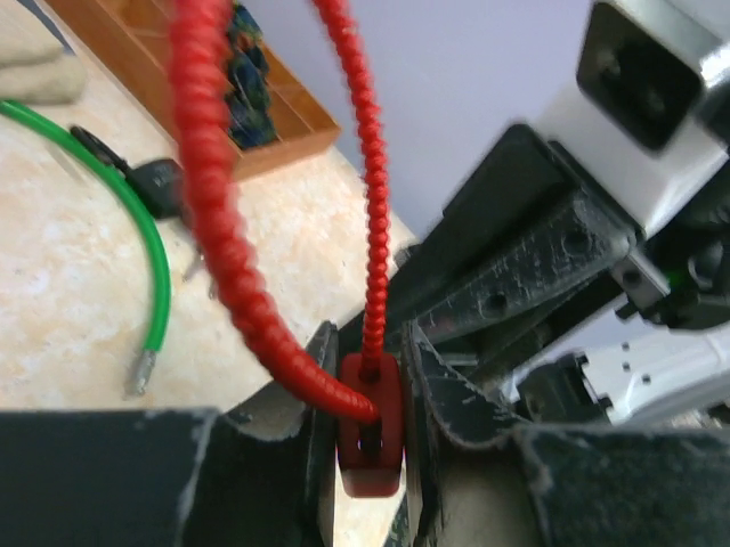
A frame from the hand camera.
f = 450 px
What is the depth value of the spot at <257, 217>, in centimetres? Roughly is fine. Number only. 49
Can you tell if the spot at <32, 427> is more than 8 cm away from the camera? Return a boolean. False
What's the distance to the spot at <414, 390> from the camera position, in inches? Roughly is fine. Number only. 4
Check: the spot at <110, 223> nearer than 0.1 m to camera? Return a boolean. False
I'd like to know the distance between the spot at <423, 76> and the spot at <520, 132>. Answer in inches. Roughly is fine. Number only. 24
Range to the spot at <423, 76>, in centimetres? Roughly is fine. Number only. 70
